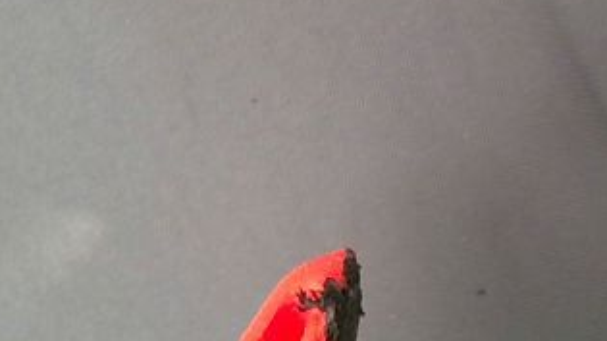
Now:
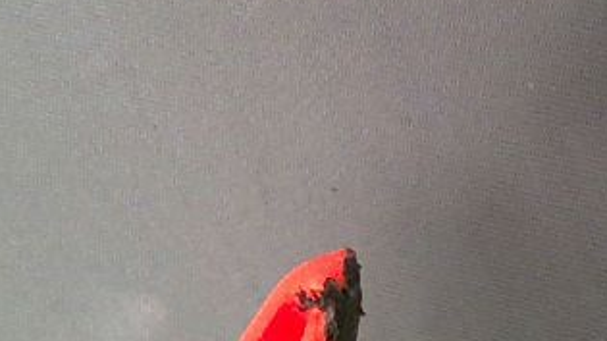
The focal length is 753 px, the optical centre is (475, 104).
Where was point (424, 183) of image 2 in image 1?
[340, 93]
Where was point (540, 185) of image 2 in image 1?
[447, 91]
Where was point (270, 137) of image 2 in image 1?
[195, 55]
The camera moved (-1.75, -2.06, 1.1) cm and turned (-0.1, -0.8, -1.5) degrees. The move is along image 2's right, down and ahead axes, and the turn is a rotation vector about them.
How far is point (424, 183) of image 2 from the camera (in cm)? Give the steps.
Same point in image 1: (340, 93)
Lens distortion: small
With the camera's turn undone = (340, 93) rotated by (0.1, 0.8, 1.5) degrees = (351, 88)
Shift in y = 88 - 183 = -95 px
Pixels from centre = 88 - 104 = -16 px
Depth = (focal length * move down - pixels from centre * move ahead) / shift = (753 * (-2.06) - (-16) * 1.1) / (-95) = (-1551.18 - (-17.6)) / (-95) = -1533.58 / (-95) = 16.1 cm
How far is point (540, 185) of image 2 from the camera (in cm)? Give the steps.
Same point in image 1: (447, 91)
Lens distortion: small
With the camera's turn undone = (447, 91) rotated by (0.1, 0.8, 1.5) degrees = (458, 89)
Shift in y = 89 - 185 = -96 px
Pixels from centre = 89 - 104 = -15 px
Depth = (focal length * move down - pixels from centre * move ahead) / shift = (753 * (-2.06) - (-15) * 1.1) / (-96) = (-1551.18 - (-16.5)) / (-96) = -1534.68 / (-96) = 16.0 cm
